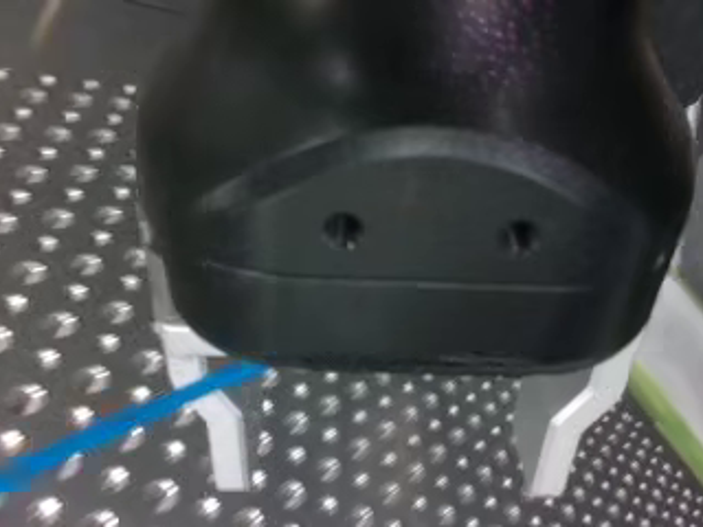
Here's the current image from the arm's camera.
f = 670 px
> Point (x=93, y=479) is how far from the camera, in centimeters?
17.3 cm.
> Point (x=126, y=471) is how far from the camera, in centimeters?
17.9 cm.
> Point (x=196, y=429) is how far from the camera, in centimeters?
19.5 cm.
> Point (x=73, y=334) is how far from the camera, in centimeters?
19.3 cm.
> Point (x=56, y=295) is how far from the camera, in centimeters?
19.6 cm.
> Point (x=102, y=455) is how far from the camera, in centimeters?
17.8 cm.
